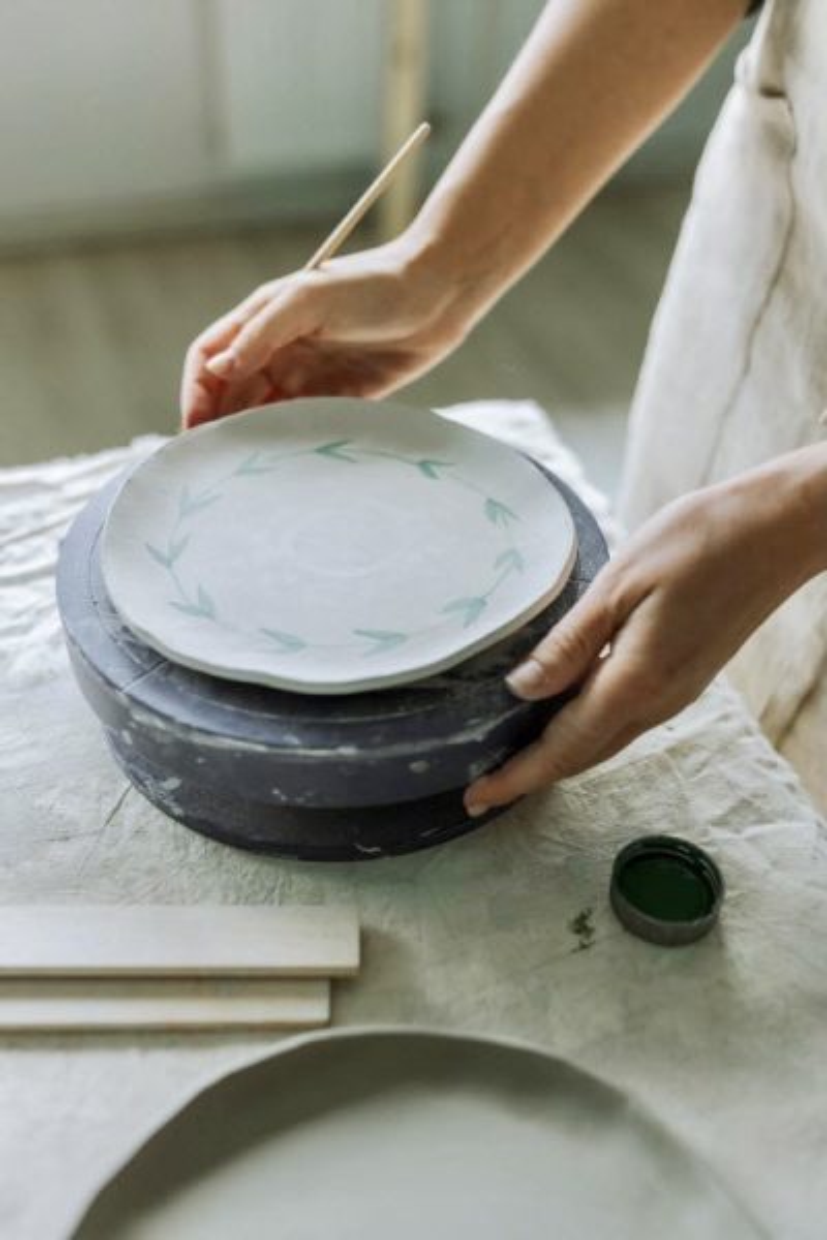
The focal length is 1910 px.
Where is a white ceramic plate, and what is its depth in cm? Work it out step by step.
Pixel: (331, 544)
Endpoints: (104, 552), (571, 536)
Apparent size = √((571 - 104)² + (552 - 536)²) = 467 px
Real size ≈ 19.2 cm
Depth = focal length · real size / apparent size = 1910 · 19.2 / 467 = 78.5 cm
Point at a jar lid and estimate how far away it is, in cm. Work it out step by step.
Pixel: (666, 889)
Endpoints: (619, 854), (714, 924)
Apparent size = √((714 - 619)² + (924 - 854)²) = 118 px
Real size ≈ 4.7 cm
Depth = focal length · real size / apparent size = 1910 · 4.7 / 118 = 76.1 cm
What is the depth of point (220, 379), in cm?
87.8
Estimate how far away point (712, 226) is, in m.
0.936
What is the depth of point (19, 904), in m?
0.749
